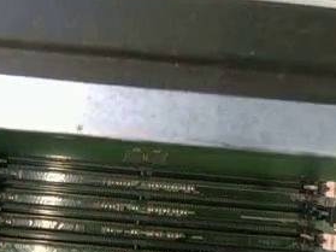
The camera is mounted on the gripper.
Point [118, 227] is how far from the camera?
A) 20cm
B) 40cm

A) 20cm

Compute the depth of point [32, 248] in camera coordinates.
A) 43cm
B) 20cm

B) 20cm

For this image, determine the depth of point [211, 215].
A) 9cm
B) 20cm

B) 20cm

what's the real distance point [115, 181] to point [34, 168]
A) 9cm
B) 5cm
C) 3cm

C) 3cm

